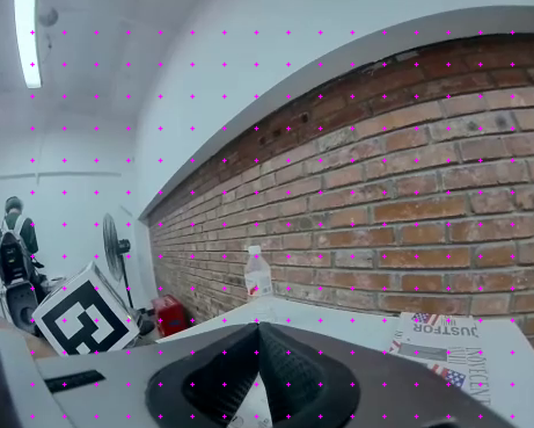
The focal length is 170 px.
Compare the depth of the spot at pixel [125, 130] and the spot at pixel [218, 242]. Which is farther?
the spot at pixel [125, 130]

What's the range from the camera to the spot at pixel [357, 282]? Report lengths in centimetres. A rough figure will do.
44 cm

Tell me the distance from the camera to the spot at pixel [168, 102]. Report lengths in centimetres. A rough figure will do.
116 cm

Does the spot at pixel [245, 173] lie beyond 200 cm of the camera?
no

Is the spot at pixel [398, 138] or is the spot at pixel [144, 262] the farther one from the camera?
the spot at pixel [144, 262]

